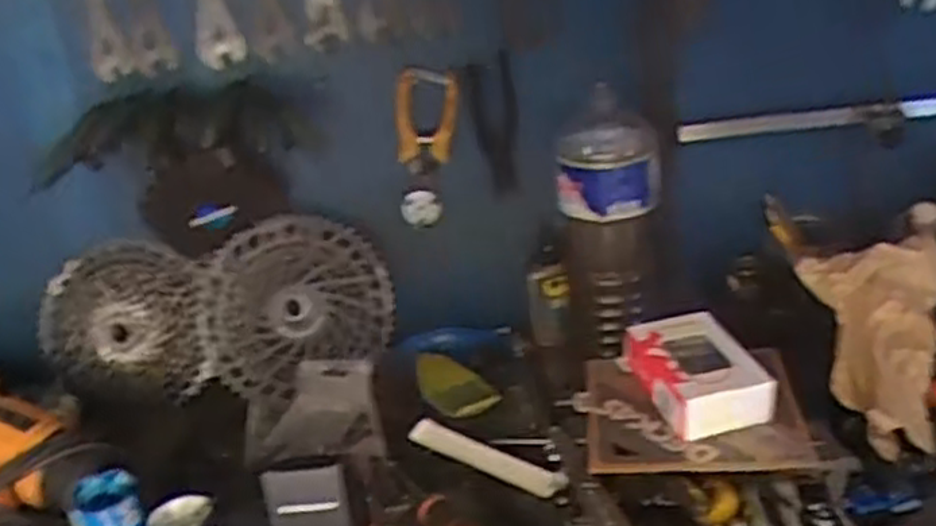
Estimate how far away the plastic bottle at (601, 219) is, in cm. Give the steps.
Opposite edges: (606, 83), (606, 358)
Real span: about 28.6 cm
Span in the image = 358 - 83 = 275 px
Focal length: about 940 px
Distance = focal length * real span / span in the image = 940 * 28.6 / 275 = 97.8 cm
